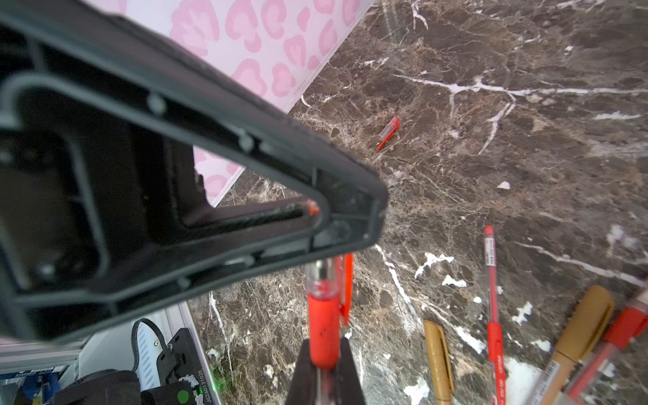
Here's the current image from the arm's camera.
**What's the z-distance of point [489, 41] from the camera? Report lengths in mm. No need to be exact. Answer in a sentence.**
The depth is 310 millimetres.

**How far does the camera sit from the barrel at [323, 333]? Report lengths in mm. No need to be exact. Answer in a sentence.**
It's about 73 millimetres away.

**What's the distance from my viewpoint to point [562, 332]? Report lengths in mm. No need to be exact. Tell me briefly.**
183 millimetres, roughly.

